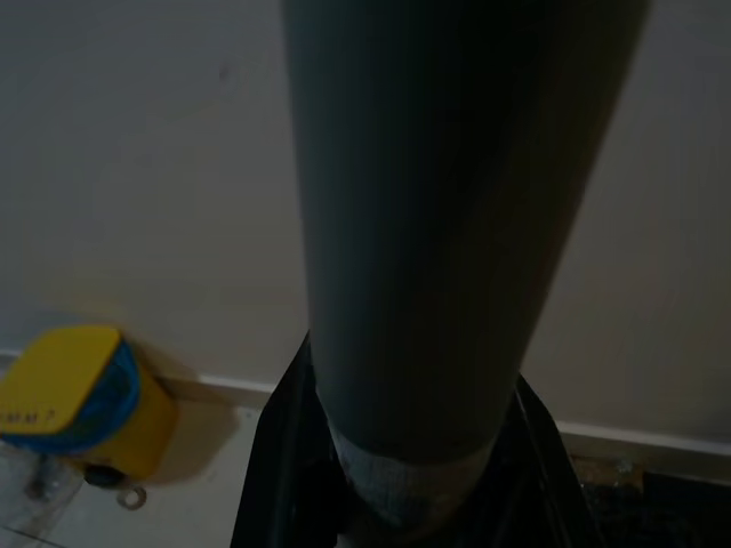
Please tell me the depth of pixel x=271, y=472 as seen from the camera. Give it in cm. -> That's 6.1cm.
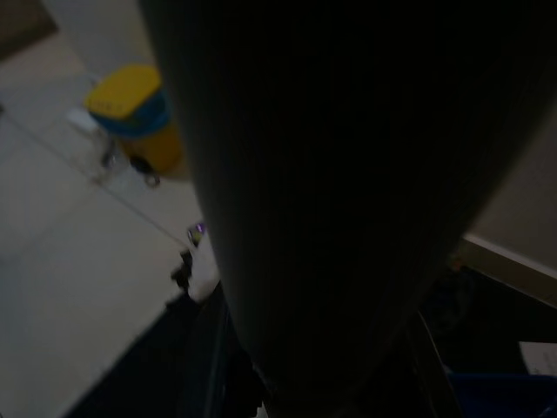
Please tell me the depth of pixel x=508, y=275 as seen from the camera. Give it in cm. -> That's 73.5cm.
